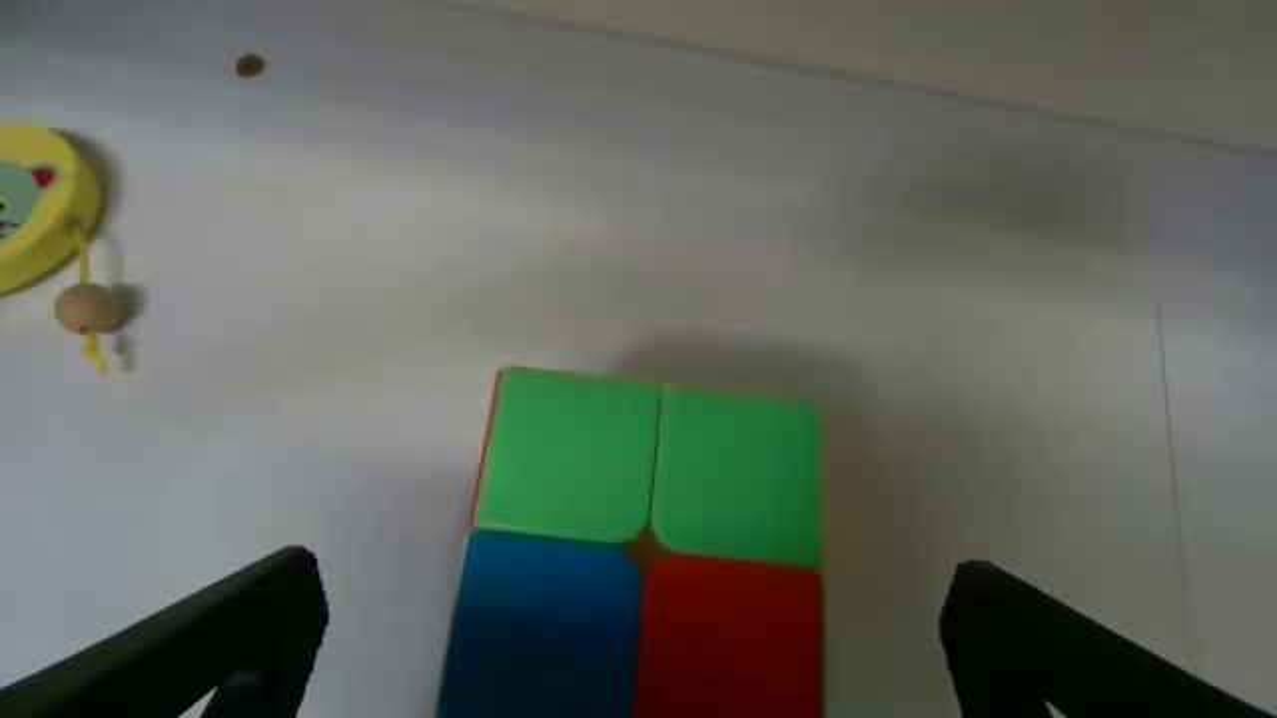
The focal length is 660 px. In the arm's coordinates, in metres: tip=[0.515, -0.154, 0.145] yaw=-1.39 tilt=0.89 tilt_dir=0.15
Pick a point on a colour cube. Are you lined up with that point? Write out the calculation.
Colour cube: pixel (649, 537)
Spot straight below the gripper: (637, 565)
Gap right in the picture ~ 0.002 m
Gap up in the picture ~ 0.003 m
Picture right, in the arm's axes = (cos(yaw), sin(yaw)) = (cos(-1.39), sin(-1.39)) = (0.180, -0.984)
Picture up, in the arm's axes = (-sin(yaw), cos(yaw)) = (0.984, 0.180)
Move = gap right * picture right + gap up * picture up = 0.002 * (0.180, -0.984) + 0.003 * (0.984, 0.180) = (0.003, -0.001) m
New position = tip + move = (0.515, -0.154) + (0.003, -0.001) = (0.518, -0.155) m
Length of the move = sqrt(0.003**2 + (-0.001)**2) = 0.003 m
Lined up (within 0.02 m)? 0.003 < 0.02, so yes
